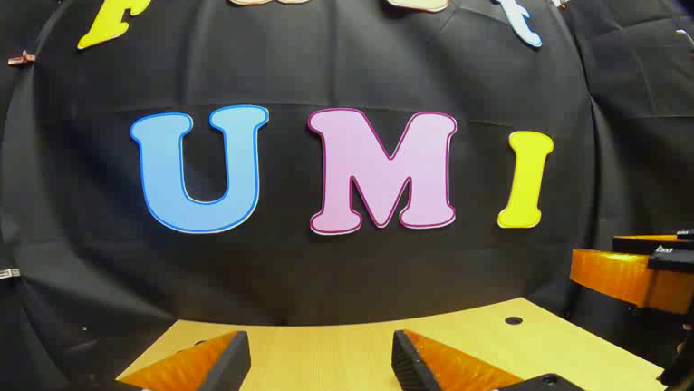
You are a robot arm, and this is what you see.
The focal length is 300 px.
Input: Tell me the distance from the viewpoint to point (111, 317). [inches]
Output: approximately 21.1 inches
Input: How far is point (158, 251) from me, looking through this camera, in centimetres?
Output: approximately 59.7 centimetres
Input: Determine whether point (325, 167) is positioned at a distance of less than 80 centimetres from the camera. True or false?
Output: true
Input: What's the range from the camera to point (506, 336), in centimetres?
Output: approximately 57.9 centimetres
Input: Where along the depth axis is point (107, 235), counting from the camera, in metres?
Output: approximately 0.548 metres
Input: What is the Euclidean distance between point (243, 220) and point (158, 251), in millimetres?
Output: approximately 252 millimetres
